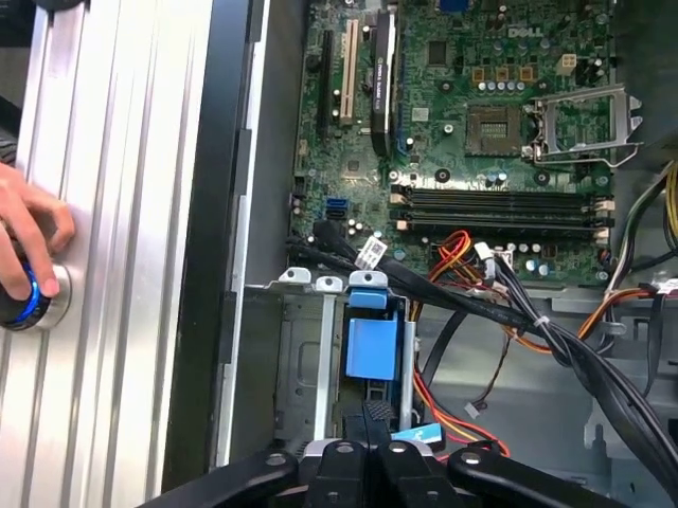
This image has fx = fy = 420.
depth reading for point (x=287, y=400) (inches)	14
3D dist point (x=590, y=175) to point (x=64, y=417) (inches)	19
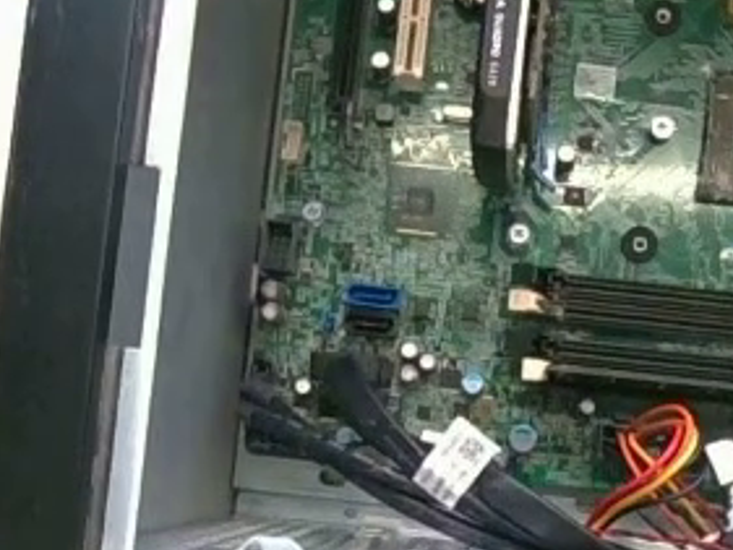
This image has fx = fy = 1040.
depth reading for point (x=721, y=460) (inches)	10
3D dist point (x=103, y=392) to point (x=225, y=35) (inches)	5
